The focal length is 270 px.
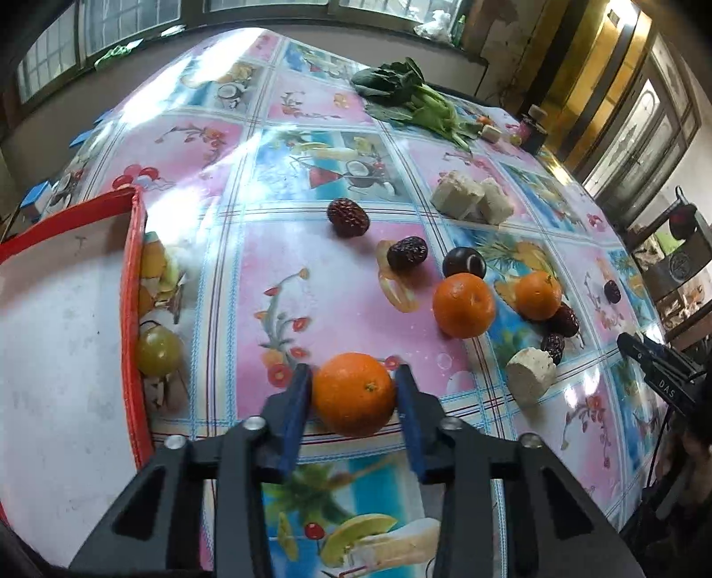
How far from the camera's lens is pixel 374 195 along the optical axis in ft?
0.674

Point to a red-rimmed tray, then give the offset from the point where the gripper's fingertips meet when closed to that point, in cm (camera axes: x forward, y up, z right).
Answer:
[134,311], offset (-2.7, 2.9, -10.8)

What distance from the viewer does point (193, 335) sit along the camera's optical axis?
128mm

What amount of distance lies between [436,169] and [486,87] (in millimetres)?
1392

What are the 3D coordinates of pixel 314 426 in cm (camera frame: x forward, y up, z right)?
(11.7, -5.9, -1.8)

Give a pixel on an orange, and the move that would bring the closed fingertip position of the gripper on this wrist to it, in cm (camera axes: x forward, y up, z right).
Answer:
(354, 394), offset (-3.1, -0.1, 0.1)

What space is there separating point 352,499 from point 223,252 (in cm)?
15.6

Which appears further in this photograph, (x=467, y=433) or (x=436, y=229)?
(x=436, y=229)

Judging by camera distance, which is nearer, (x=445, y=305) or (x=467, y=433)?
(x=467, y=433)

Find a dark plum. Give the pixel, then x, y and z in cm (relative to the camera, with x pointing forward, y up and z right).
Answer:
(464,262), at (15.6, 2.3, 6.7)

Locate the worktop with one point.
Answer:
[312, 222]

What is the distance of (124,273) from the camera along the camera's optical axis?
10.5 cm

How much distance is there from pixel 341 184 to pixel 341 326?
0.123 m

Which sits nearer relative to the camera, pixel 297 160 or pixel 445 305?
pixel 445 305

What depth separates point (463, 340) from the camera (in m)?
0.155

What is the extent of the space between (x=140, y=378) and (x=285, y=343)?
0.254 feet

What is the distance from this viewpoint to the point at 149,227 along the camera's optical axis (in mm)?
155

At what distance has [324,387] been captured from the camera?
10.3cm

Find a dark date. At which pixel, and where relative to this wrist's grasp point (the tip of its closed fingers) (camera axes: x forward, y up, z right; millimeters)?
[553, 346], offset (17, 4, 135)

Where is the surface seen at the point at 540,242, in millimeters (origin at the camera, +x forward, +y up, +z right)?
(229, 60, 191)

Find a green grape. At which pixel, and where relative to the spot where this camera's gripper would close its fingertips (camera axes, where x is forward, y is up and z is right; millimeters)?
[158,350], offset (-26, 11, -92)

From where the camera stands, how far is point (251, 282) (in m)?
0.150

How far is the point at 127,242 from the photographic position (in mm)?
113
